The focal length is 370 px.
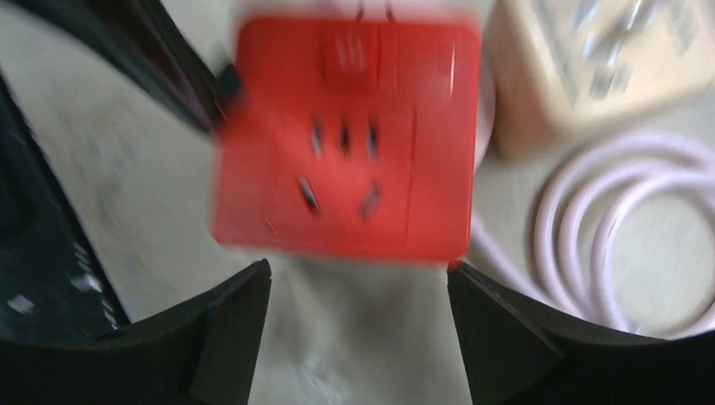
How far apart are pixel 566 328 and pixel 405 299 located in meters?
0.09

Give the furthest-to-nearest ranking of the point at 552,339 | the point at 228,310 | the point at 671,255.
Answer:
1. the point at 671,255
2. the point at 228,310
3. the point at 552,339

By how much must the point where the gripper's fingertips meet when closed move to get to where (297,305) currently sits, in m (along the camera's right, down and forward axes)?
(-0.029, 0.018, 0.018)

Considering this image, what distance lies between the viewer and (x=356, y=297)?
16.6cm

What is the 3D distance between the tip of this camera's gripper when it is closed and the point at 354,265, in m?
0.02

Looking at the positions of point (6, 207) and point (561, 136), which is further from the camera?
point (6, 207)

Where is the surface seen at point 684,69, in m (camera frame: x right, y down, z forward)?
(0.097, -0.042, 0.110)

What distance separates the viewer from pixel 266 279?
14.5 centimetres

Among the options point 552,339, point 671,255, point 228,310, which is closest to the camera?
point 552,339

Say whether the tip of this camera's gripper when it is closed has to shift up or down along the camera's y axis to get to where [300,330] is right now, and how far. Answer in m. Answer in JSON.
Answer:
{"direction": "down", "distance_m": 0.029}

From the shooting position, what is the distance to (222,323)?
0.325 ft

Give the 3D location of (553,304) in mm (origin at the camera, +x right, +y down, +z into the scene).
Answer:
(83, 42, 160)

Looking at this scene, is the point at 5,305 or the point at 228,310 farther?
the point at 5,305

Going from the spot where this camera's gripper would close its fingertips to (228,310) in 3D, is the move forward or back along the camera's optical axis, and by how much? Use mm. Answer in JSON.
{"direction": "back", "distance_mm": 45}

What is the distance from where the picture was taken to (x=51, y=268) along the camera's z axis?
17.0 centimetres

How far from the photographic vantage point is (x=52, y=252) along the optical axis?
17.1 cm

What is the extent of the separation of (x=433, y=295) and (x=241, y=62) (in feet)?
0.40

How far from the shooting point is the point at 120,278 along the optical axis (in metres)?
0.17

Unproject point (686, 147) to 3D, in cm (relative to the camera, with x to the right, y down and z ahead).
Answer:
(14.6, -2.7, 16.4)

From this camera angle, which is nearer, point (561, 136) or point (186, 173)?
point (561, 136)

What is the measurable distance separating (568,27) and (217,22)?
0.16m

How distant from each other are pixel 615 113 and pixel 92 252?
221 mm

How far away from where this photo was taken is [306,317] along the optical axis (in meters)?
0.17

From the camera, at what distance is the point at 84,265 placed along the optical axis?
0.17 metres

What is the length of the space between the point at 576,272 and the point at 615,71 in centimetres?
8.6

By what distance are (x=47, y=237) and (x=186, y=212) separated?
0.07 m

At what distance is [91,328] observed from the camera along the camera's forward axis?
16.7 cm
